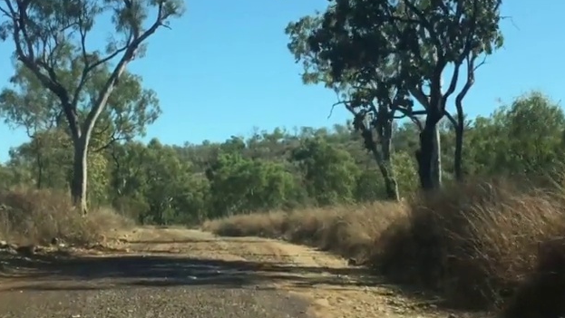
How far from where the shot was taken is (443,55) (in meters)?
22.6

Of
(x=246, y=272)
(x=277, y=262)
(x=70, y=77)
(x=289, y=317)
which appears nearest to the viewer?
(x=289, y=317)

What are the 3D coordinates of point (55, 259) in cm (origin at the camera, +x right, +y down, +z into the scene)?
(-497, 221, 2021)

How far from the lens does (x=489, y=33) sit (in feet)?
75.5

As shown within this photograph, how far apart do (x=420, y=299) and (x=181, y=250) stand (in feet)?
39.1

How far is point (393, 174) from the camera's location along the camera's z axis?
35308mm

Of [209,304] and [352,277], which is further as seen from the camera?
[352,277]

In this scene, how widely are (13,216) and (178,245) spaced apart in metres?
5.98

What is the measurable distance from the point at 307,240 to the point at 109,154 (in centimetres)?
3948

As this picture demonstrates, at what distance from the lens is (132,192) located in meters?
78.7

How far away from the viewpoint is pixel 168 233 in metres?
42.0

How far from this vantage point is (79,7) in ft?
114

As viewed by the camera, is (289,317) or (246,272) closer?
(289,317)

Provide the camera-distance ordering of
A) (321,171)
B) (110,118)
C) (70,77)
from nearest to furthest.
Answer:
(70,77), (110,118), (321,171)

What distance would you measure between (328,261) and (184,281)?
8.55 meters

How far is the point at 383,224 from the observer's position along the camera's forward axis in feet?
71.1

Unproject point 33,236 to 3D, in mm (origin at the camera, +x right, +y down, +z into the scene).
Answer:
(-6270, 1938, 23198)

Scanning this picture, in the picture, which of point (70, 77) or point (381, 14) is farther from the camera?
point (70, 77)

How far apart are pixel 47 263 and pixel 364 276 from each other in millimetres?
6579

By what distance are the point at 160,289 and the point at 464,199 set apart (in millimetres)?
5428

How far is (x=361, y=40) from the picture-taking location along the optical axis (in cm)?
2468

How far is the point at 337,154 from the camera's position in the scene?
2846 inches

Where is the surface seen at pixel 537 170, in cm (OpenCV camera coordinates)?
(427, 20, 1518)
